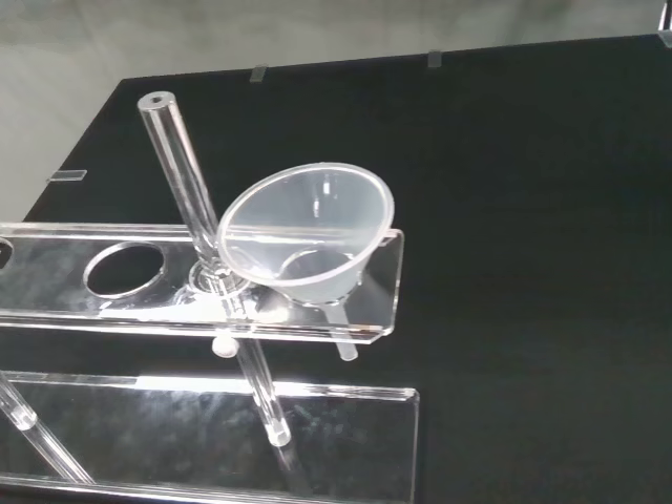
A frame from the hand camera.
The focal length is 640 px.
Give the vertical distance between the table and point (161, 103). 10.9 inches
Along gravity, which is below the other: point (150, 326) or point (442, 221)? point (442, 221)
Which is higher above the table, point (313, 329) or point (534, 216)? point (313, 329)
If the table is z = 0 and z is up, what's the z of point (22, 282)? 7.1 inches
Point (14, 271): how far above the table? 7.1 inches
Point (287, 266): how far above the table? 7.1 inches
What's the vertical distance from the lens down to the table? 16.2 inches
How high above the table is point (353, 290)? 7.0 inches
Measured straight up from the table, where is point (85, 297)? 7.1 inches
